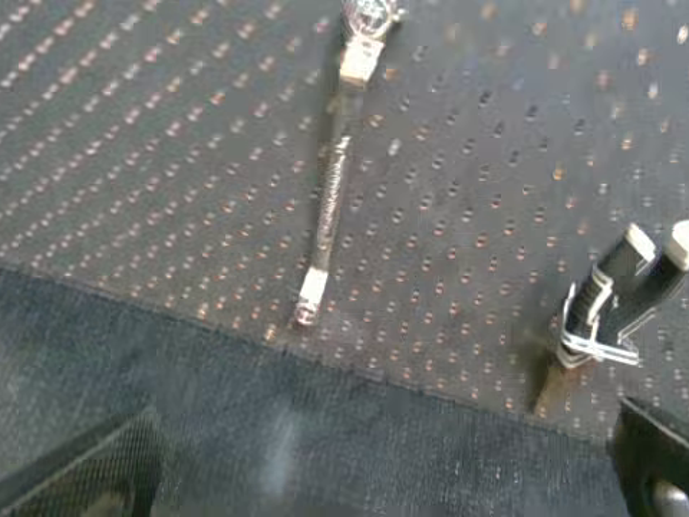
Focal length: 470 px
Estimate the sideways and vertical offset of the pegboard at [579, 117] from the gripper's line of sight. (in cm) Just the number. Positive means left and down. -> -9.2, -3.4
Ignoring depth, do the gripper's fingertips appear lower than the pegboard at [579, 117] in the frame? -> yes
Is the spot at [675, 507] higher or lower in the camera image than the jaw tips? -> lower
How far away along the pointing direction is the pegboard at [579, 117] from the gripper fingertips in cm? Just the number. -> 18.1
